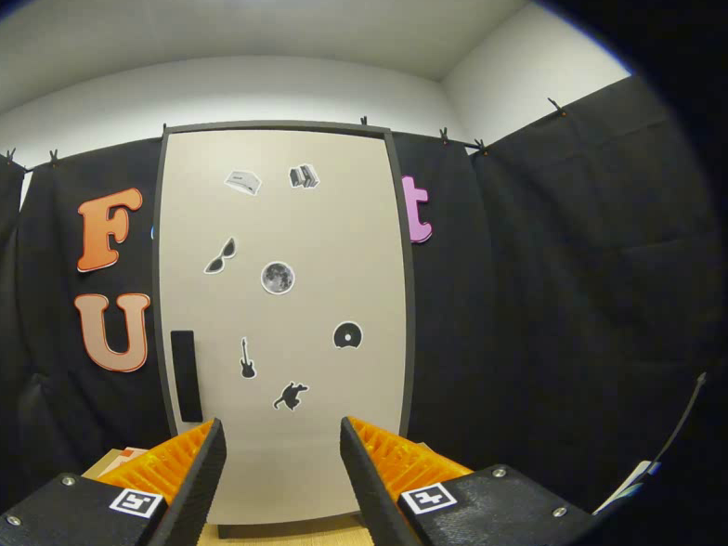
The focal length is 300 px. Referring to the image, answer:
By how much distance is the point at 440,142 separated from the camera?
4.422 ft

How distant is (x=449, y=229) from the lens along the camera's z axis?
1267 millimetres

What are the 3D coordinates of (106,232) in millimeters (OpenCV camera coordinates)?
(-805, -175, 712)

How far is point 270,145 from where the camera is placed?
15.59 inches

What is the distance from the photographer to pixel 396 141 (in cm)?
126.4

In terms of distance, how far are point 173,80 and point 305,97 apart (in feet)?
2.150

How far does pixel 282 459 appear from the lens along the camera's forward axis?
349 millimetres

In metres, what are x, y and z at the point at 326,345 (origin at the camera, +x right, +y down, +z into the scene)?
(-0.047, 0.109, 0.387)

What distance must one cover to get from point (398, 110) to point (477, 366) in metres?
1.422

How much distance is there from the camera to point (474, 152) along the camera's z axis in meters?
1.351

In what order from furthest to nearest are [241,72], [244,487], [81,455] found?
1. [241,72]
2. [81,455]
3. [244,487]

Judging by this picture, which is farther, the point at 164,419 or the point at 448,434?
the point at 448,434

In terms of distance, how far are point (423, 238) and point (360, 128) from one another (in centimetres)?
81.0

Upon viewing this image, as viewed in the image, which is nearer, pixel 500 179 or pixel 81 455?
pixel 81 455

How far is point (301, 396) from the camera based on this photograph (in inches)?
14.48

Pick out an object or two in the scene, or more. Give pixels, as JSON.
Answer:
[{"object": "black cloth wall", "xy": [555, 303]}]

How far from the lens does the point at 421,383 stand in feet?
3.680

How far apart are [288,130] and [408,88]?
4.787ft
